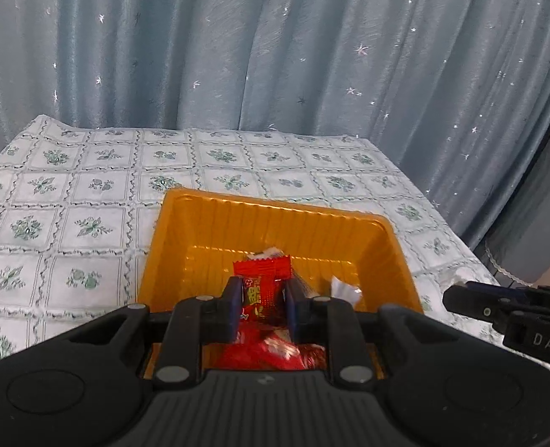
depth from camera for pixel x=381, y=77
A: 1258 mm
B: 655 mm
B
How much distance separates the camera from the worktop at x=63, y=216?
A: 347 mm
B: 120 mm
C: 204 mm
A
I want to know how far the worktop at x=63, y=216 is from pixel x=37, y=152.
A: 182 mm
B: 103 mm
A
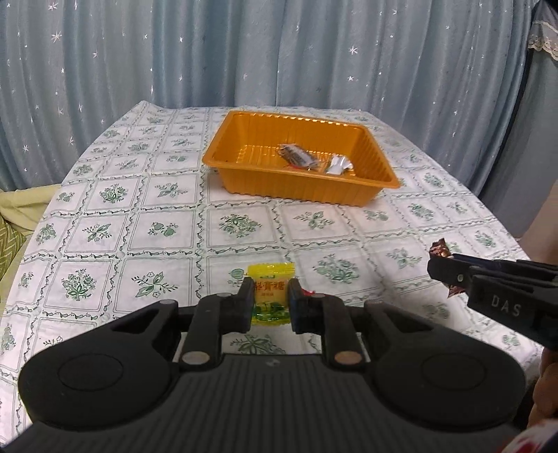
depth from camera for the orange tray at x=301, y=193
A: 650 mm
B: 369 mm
B
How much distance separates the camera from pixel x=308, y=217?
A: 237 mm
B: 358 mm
B
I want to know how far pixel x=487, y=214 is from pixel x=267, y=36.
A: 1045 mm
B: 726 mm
B
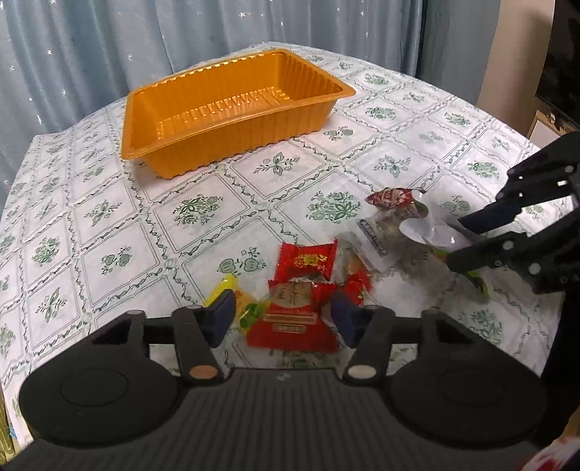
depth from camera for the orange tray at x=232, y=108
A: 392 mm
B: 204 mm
A
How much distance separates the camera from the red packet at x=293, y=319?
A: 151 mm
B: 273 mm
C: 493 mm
A
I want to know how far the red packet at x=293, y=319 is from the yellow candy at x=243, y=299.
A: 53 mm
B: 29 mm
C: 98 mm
A
